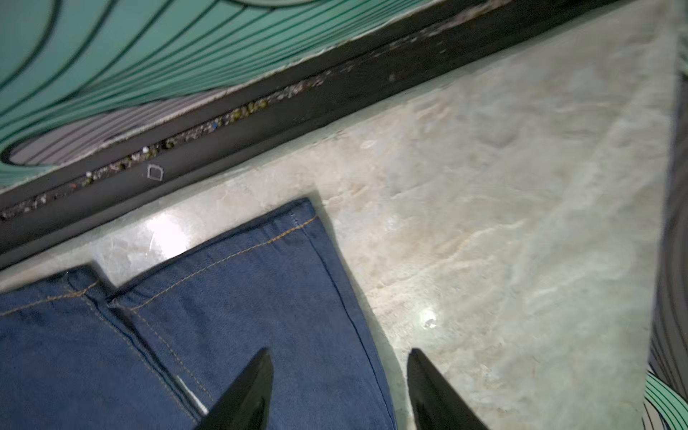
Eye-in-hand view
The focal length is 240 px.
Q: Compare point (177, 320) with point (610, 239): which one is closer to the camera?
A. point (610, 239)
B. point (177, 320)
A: B.
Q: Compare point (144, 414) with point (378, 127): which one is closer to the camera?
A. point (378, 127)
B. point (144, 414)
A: A.
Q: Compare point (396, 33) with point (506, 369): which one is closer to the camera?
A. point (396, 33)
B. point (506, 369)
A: A.
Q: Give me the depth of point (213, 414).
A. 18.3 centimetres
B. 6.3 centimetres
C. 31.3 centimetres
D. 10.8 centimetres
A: B.
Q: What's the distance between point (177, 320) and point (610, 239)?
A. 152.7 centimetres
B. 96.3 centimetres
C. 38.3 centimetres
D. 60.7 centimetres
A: C.
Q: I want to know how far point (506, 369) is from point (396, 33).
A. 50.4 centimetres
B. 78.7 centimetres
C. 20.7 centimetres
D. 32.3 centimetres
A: D.
